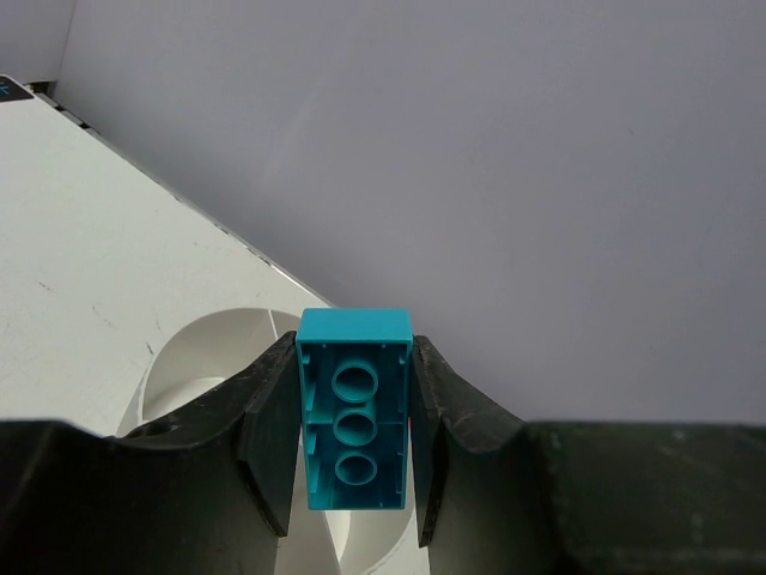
Figure out the distance from the fingertips to the cyan lego brick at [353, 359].
Looks like 1.8 cm.
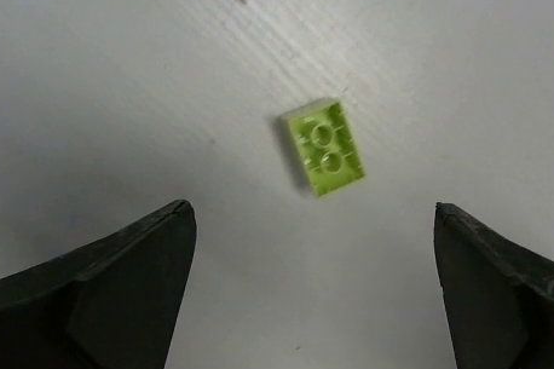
Figure out the distance from the fingertips to the lime brick.
Looks like 11.7 cm.
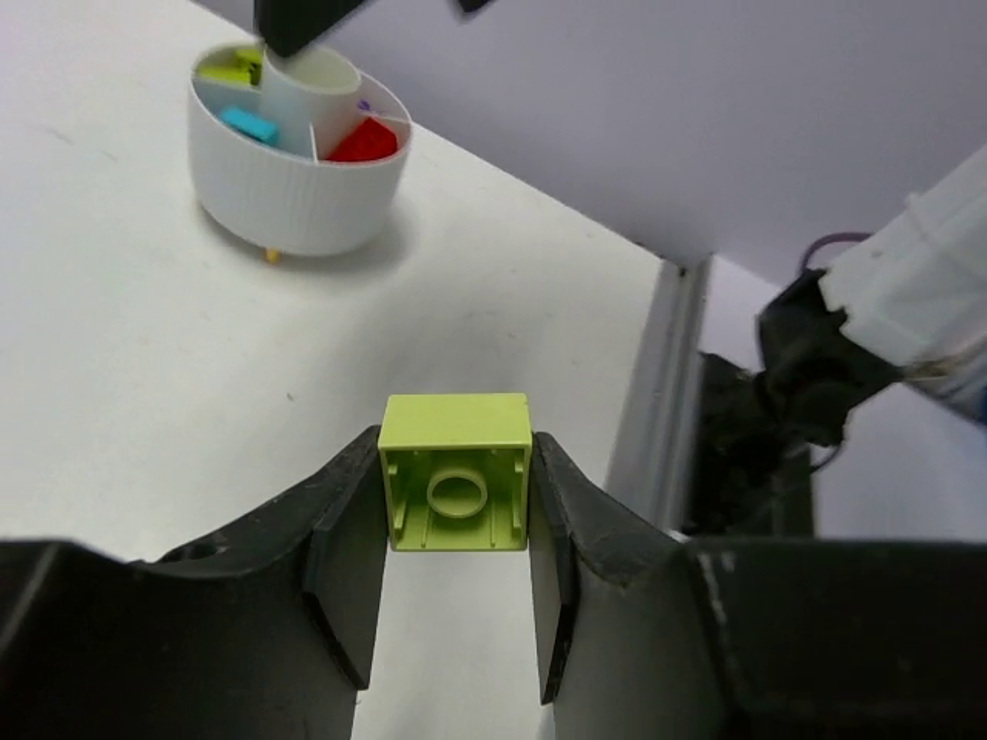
Figure out the distance from the fingertips to the small lime-green plastic brick at [454, 469].
Looks like 2.2 cm.
